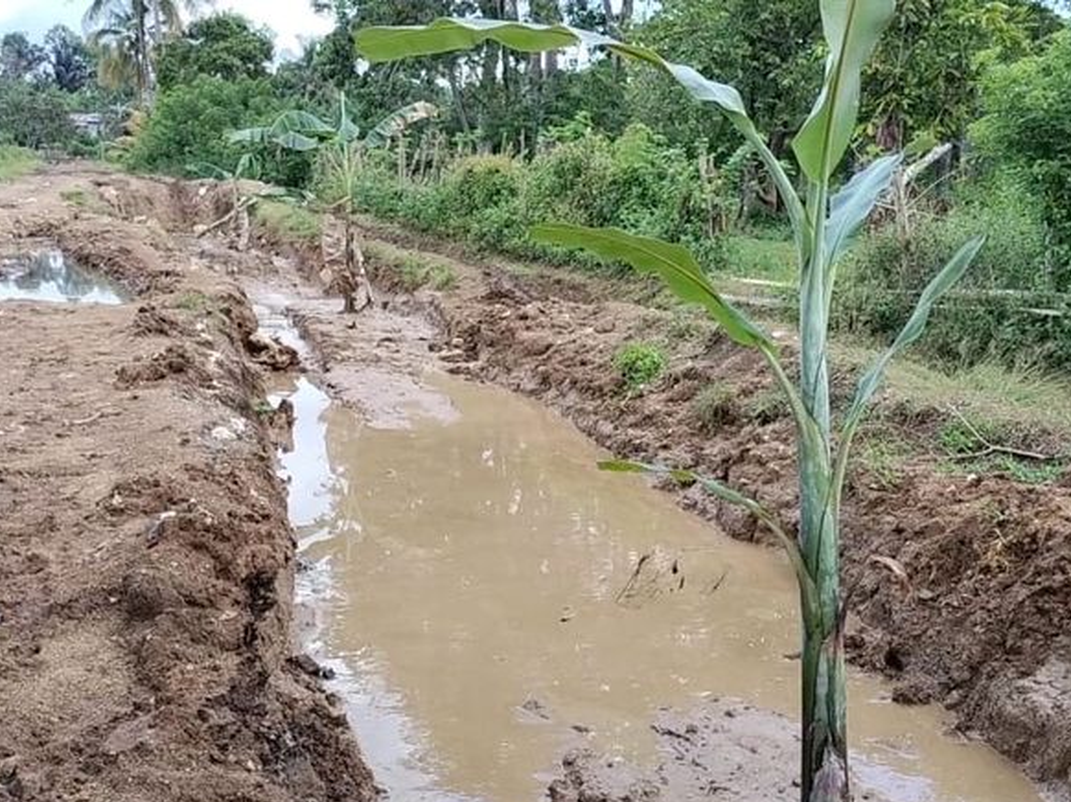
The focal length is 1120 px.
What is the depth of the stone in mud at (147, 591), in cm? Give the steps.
Edges: (119, 598), (182, 598)
Physical size: about 23.9 cm
Apparent size = 182 - 119 = 63 px
Depth = focal length * physical size / apparent size = 1120 * 23.9 / 63 = 424.9 cm
